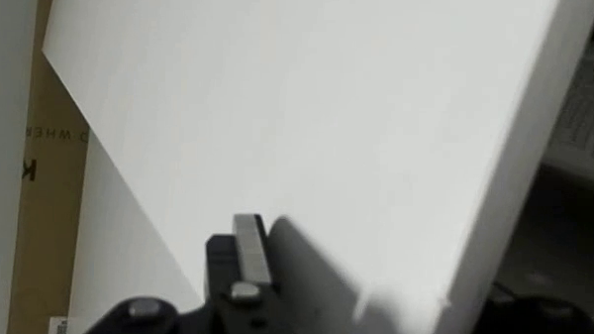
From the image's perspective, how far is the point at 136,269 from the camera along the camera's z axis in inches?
25.98

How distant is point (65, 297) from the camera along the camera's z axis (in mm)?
920

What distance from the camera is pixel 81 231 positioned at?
87.5 centimetres

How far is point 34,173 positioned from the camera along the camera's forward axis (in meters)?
0.86

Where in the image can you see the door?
(339,56)

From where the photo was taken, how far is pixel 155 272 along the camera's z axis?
605 mm

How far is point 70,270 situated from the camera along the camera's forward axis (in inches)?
35.88

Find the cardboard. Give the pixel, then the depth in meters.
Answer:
(49, 235), 0.886 meters
